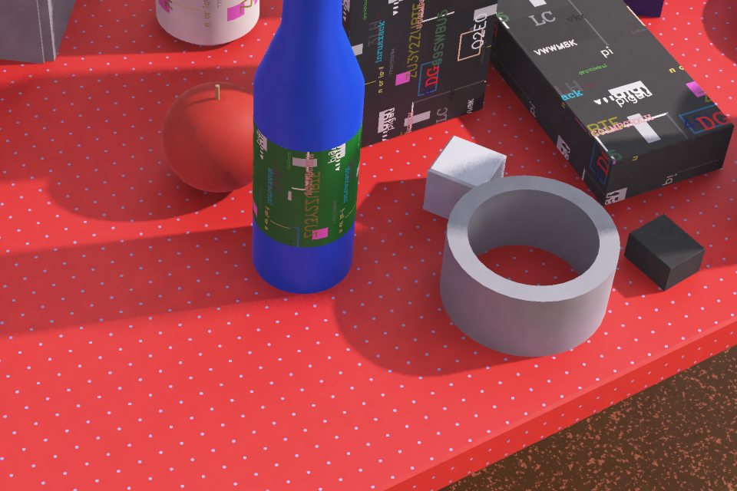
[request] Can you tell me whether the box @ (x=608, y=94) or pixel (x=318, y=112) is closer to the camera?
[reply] pixel (x=318, y=112)
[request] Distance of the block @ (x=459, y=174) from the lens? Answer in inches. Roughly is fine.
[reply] around 40 in
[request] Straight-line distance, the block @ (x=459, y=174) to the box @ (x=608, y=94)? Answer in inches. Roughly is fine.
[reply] around 5 in
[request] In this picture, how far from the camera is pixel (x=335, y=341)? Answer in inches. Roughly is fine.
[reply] around 38 in
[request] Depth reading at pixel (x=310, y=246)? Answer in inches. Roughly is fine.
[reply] around 37 in
